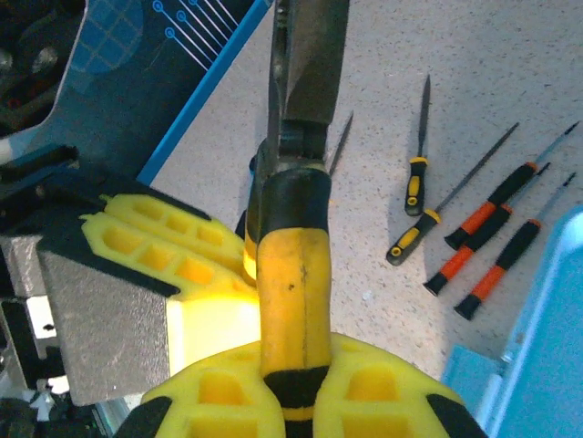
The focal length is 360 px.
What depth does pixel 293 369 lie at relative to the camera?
0.07 meters

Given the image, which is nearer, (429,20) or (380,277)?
(380,277)

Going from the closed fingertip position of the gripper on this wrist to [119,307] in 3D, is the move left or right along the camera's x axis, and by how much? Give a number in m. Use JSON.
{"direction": "left", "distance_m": 0.048}

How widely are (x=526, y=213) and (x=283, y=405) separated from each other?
0.995 ft

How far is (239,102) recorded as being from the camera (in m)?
0.58

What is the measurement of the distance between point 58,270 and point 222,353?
0.05 m

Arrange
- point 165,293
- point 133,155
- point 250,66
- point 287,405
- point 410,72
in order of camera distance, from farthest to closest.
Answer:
point 133,155 > point 250,66 > point 410,72 > point 165,293 > point 287,405

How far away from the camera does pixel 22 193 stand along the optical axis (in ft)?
0.35

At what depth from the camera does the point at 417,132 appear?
14.87 inches

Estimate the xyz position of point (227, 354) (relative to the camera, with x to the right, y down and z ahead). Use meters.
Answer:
(-0.014, 0.029, 0.079)

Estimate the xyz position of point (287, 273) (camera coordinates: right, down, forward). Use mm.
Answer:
(-1, 10, 68)

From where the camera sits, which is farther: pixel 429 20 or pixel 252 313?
pixel 429 20

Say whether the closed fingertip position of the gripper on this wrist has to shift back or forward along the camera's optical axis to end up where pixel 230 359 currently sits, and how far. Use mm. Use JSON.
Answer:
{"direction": "back", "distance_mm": 17}

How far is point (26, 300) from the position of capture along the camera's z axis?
101mm

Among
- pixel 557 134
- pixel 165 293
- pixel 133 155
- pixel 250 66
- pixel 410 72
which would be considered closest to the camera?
pixel 165 293

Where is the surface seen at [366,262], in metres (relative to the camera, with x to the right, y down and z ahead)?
(0.073, 0.039, 0.351)

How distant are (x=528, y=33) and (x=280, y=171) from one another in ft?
1.35

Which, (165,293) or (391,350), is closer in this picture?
(165,293)

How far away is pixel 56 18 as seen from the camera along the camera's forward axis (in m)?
0.10

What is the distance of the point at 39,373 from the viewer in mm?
118

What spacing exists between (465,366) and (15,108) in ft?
0.93

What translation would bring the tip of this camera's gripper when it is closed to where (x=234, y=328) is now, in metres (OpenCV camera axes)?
(-0.020, -0.001, 0.019)

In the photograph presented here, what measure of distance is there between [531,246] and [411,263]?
0.311ft

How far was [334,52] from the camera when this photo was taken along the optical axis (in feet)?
0.22

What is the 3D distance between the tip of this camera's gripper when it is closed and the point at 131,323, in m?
0.05

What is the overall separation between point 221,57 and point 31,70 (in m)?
0.65

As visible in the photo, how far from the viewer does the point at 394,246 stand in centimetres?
32.7
